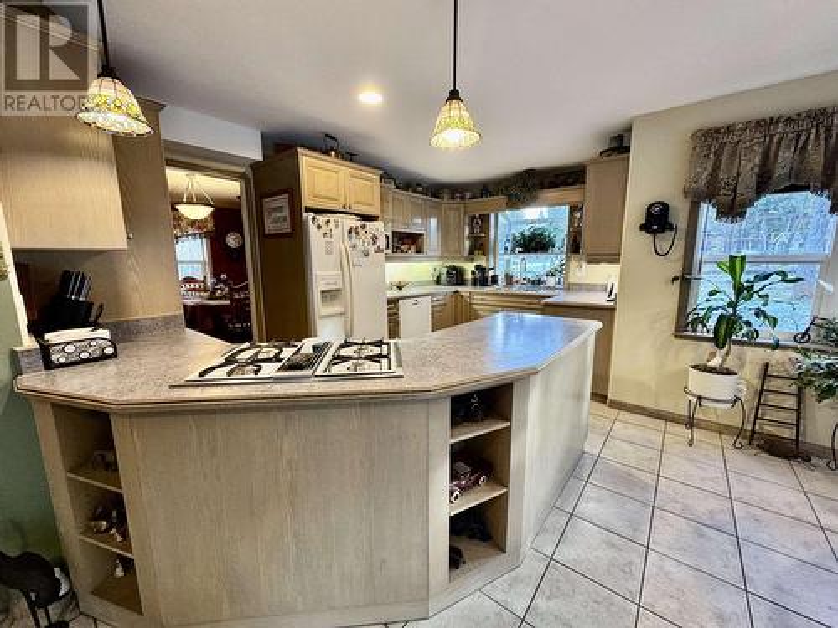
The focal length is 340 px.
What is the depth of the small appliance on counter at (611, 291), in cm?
334.2
